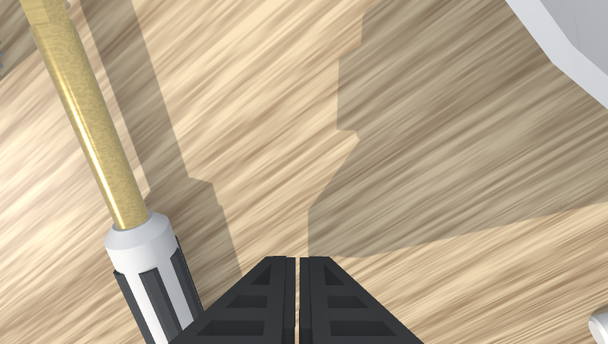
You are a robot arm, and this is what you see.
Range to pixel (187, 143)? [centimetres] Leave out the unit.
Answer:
9.7
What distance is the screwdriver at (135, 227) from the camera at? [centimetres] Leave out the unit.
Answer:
9.3
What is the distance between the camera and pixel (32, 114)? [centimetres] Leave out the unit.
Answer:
9.4
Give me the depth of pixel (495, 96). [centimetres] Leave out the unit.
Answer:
9.1
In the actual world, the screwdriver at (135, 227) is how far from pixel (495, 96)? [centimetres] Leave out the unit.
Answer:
8.7
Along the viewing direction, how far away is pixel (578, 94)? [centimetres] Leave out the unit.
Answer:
9.1
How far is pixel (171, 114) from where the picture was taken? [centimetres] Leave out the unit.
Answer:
9.3
